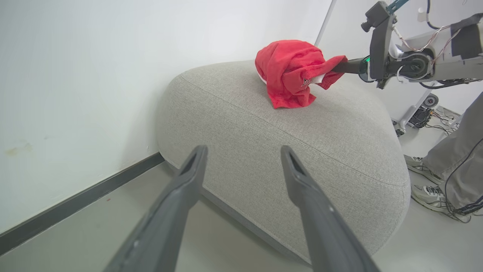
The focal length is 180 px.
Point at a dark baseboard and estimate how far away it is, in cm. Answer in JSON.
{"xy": [75, 204], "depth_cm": 40.1}
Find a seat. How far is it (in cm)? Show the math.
Pixel: (339, 132)
Edges: (182, 73), (400, 224)
Size in the image = √((400 − 182)² + (224 − 73)²) = 265 px
True size ≈ 50.1 cm
Depth = focal length × true size / size in the image = 180 × 50.1 / 265 = 34.0 cm
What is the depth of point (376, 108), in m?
0.500
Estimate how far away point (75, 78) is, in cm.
29.0
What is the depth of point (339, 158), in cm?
29.8
